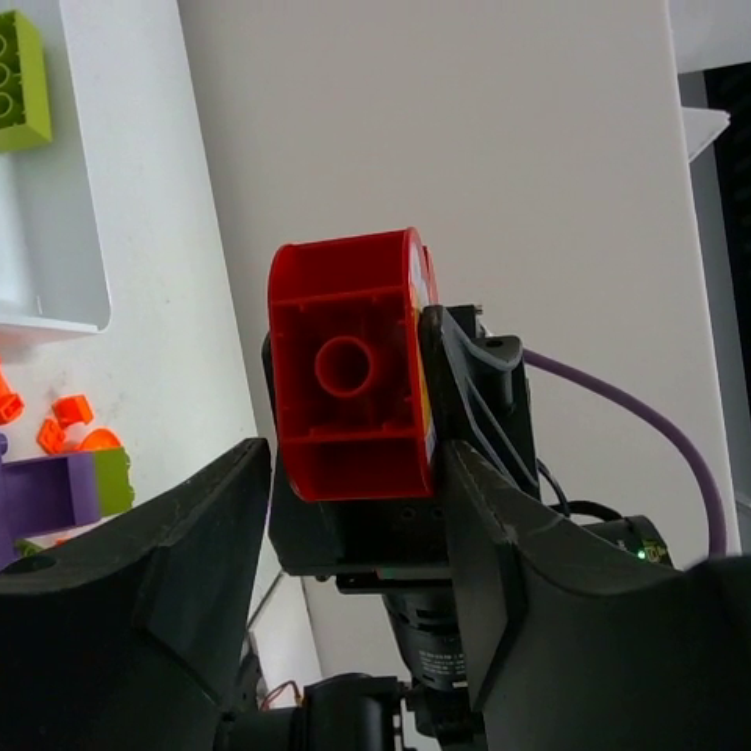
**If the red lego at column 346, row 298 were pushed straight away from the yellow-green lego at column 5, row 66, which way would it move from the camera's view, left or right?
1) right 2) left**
1

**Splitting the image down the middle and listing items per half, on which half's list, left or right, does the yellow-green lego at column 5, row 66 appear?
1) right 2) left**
2

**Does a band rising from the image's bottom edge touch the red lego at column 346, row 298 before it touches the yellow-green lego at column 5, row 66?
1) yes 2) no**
1

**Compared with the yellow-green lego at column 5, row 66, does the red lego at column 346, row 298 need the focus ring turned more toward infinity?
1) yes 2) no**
2

